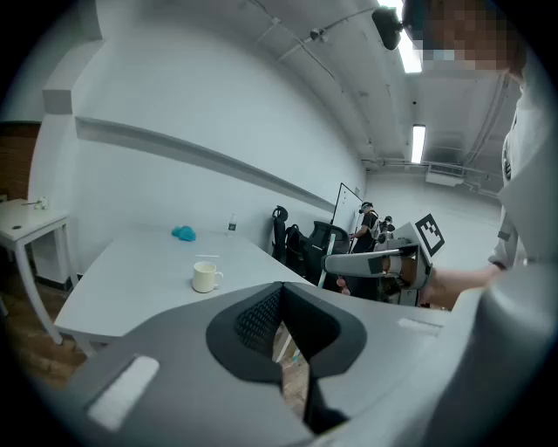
Operator: Give me the range from the camera to pixel (227, 179). Reply in plain English.
Robot: The camera is 1.29 metres from pixel (227, 179).
Operator: Give me the range from the camera to pixel (324, 186). Reply in plain English.
Robot: The camera is 2.21 metres from pixel (324, 186).
Operator: Give me the range from the camera to pixel (295, 108). Reply in plain English.
Robot: The camera is 1.46 metres from pixel (295, 108).
